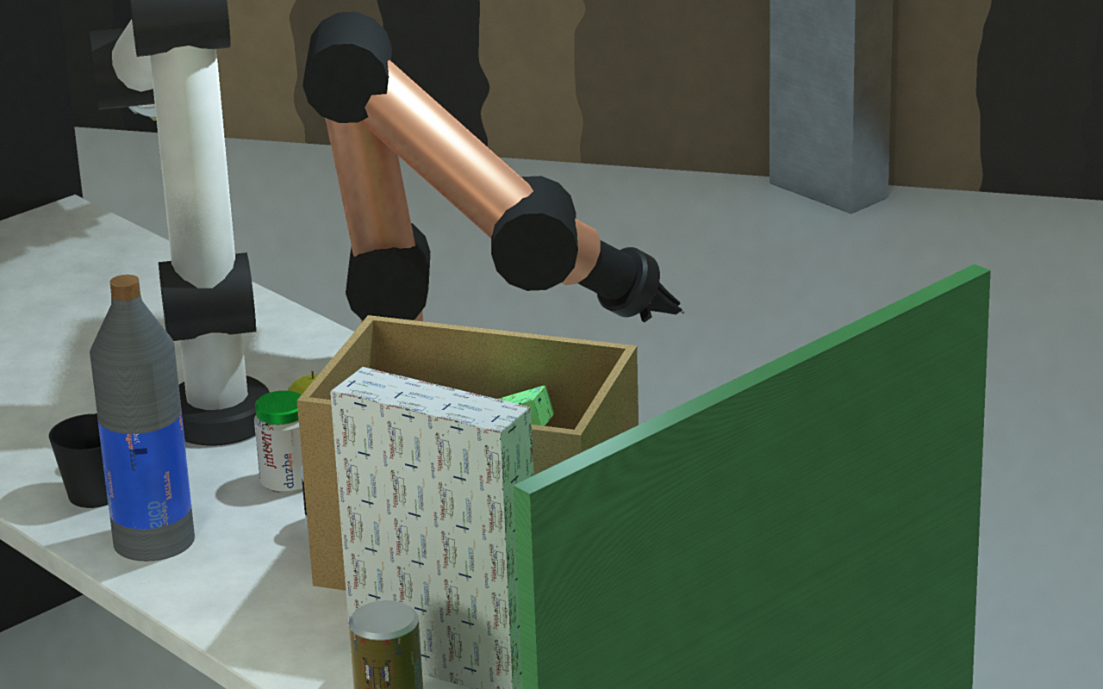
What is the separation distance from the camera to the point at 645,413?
449.4 cm

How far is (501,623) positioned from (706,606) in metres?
0.269

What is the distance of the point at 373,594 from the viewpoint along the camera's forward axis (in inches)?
106.14

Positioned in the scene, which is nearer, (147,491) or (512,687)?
(512,687)

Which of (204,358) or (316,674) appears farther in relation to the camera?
(204,358)

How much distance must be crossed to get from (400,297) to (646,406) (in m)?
1.426

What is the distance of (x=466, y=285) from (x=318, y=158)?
0.689 meters

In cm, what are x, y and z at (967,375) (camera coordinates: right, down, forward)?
(39.5, 2.9, 259.9)

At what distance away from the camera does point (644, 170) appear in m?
5.399

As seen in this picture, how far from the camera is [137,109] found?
3.332m

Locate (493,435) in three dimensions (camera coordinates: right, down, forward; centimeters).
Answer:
(-5.4, 8.4, 253.2)

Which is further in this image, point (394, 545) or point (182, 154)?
point (182, 154)

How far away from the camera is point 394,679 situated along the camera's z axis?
2.572 metres

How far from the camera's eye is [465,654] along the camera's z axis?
8.747 ft

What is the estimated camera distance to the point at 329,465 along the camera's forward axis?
9.146ft

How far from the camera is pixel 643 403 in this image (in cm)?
452.6

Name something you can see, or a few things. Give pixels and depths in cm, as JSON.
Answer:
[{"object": "box", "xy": [435, 517], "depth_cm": 261.1}, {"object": "cup", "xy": [80, 460], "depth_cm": 298.5}]

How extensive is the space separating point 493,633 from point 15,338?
1.028m
